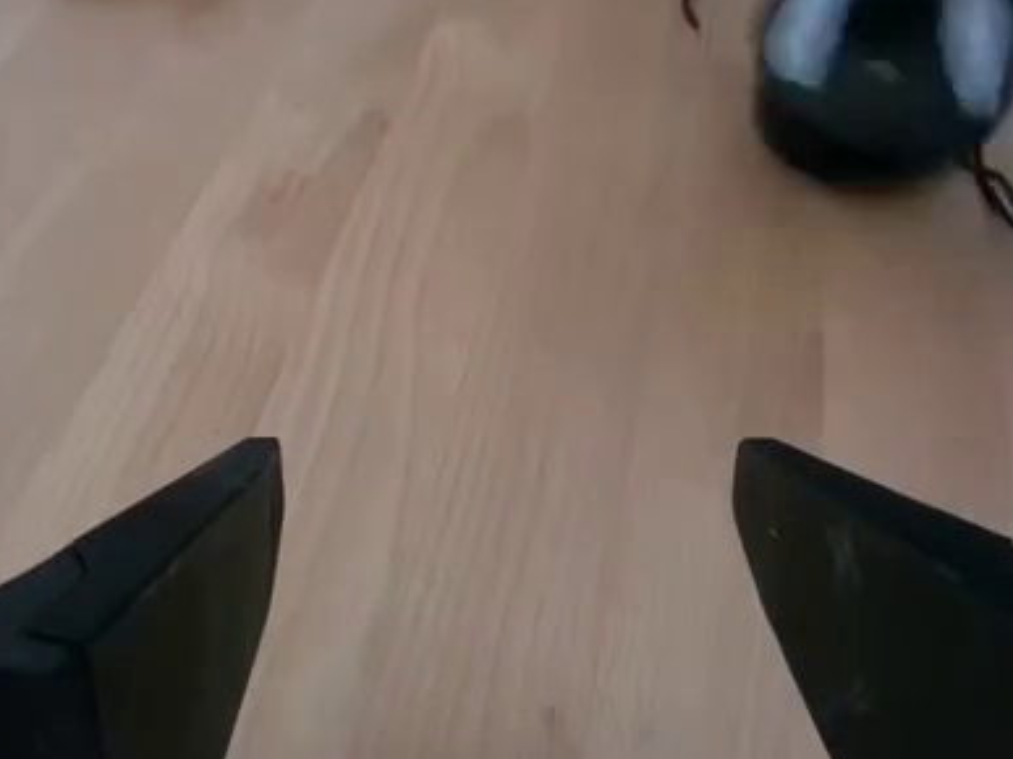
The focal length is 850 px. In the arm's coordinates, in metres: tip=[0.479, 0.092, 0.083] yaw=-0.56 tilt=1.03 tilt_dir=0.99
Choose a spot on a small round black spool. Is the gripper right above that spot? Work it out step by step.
Small round black spool: at (886, 19)
Going straight down, the gripper lands at: (476, 668)
Offset right in the image: about 0.112 m
Offset up in the image: about 0.153 m
Image right, in the arm's axes = (cos(yaw), sin(yaw)) = (cos(-0.56), sin(-0.56)) = (0.847, -0.531)
Image up, in the arm's axes = (-sin(yaw), cos(yaw)) = (0.531, 0.847)
Move = offset right * image right + offset up * image up = 0.112 * (0.847, -0.531) + 0.153 * (0.531, 0.847) = (0.176, 0.070) m
Goal = tip + move = (0.479, 0.092) + (0.176, 0.070) = (0.655, 0.162) m
Distance to move = sqrt(0.176^2 + 0.070^2) = 0.189 m
Lined up (within 0.02 m)? 0.189 >= 0.02, so no
